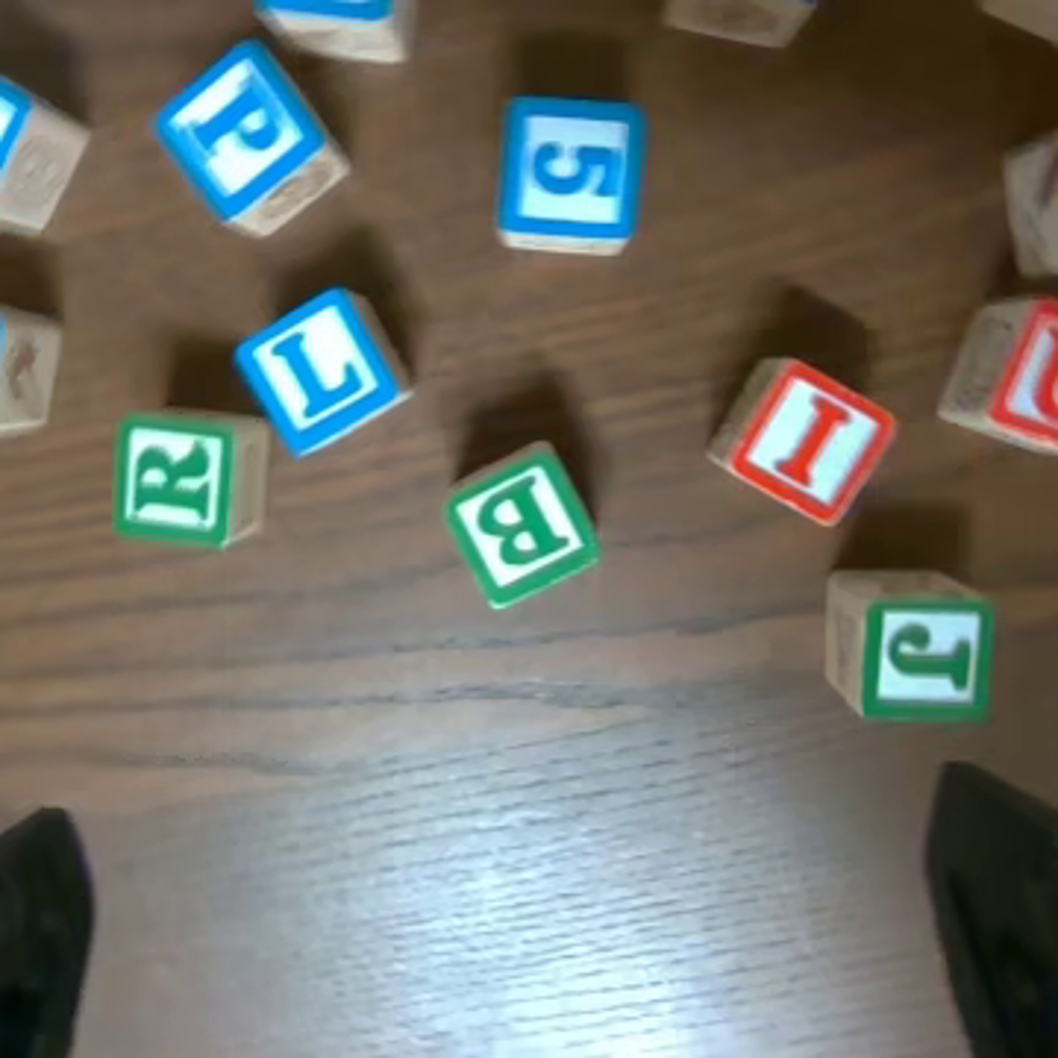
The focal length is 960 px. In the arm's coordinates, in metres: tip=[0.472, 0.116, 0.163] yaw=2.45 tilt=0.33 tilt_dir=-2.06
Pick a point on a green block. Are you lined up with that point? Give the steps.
Green block: pixel (518, 509)
Going straight down, the gripper lands at: (520, 607)
Gap right in the image ≈ -0.001 m
Gap up in the image ≈ 0.023 m
Image right, in the arm's axes = (cos(yaw), sin(yaw)) = (cos(2.45), sin(2.45)) = (-0.770, 0.638)
Image up, in the arm's axes = (-sin(yaw), cos(yaw)) = (-0.638, -0.770)
Move = gap right × image right + gap up × image up = -0.001 × (-0.770, 0.638) + 0.023 × (-0.638, -0.770) = (-0.014, -0.018) m
New position = tip + move = (0.472, 0.116) + (-0.014, -0.018) = (0.458, 0.098) m
Distance to move = √((-0.014)² + (-0.018)²) = 0.023 m
Lined up (within 0.02 m)? 0.023 ≥ 0.02, so no
